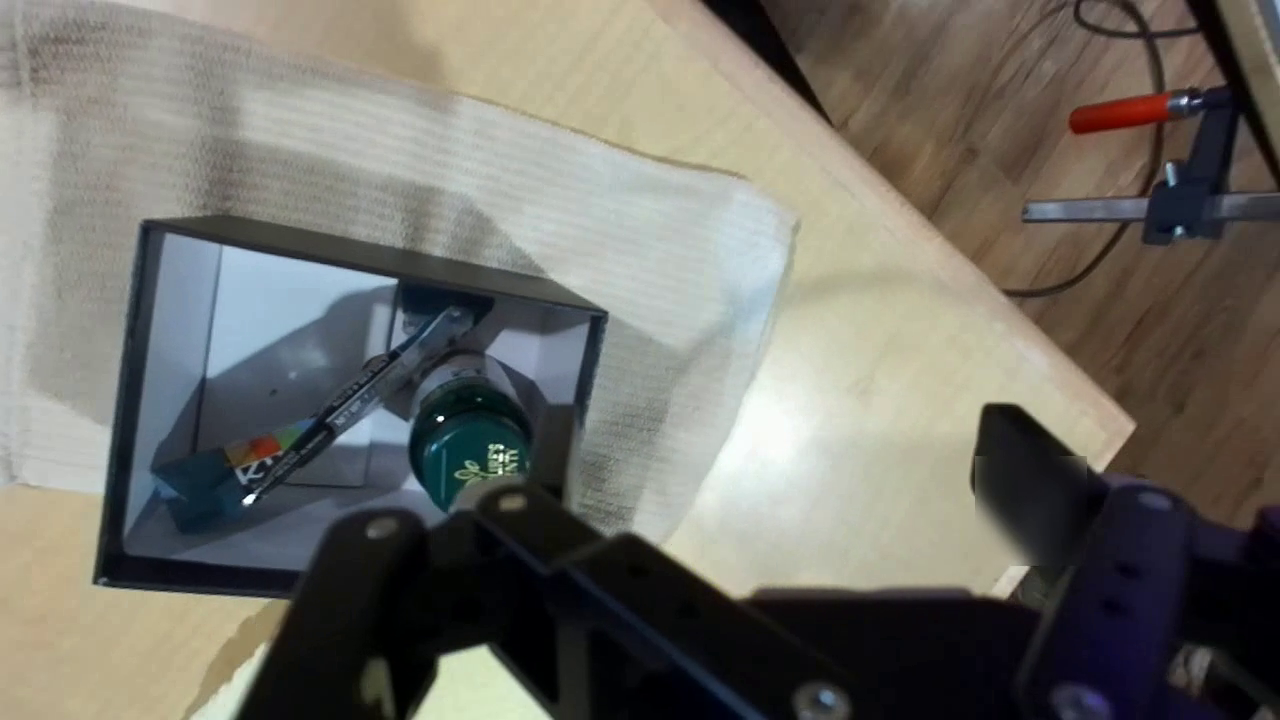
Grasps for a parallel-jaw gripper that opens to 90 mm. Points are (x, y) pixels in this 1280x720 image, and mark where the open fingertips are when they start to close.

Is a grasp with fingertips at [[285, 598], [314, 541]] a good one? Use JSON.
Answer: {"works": true}

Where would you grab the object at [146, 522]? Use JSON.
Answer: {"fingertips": [[378, 439], [534, 457]]}

